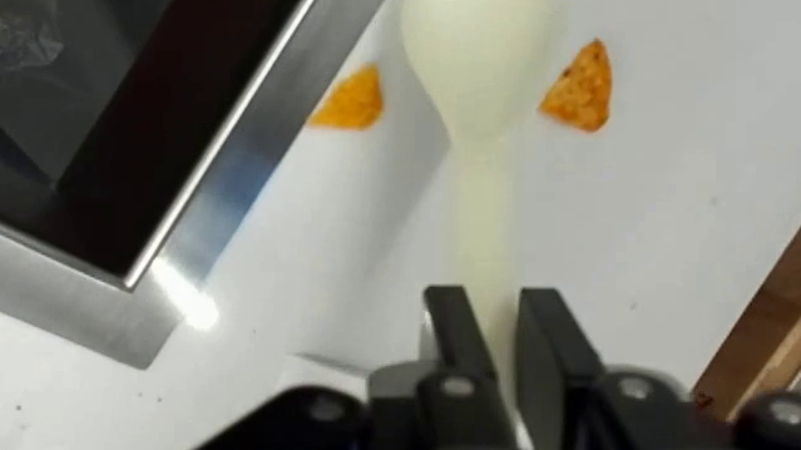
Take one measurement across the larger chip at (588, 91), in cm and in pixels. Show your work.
Real size ≈ 2.2 cm
Opposite edges: (563, 123), (610, 64)
Size in the image = √((610 − 563)² + (123 − 64)²) = 75 px
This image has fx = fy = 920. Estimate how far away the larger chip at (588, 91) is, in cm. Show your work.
Depth = focal length × real size / size in the image = 920 × 2.2 / 75 = 27.0 cm
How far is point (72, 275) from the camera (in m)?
0.212
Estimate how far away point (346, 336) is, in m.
0.258
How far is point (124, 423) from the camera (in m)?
0.234
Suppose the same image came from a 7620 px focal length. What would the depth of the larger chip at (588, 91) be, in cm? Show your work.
Depth = focal length × real size / size in the image = 7620 × 2.2 / 75 = 223.5 cm
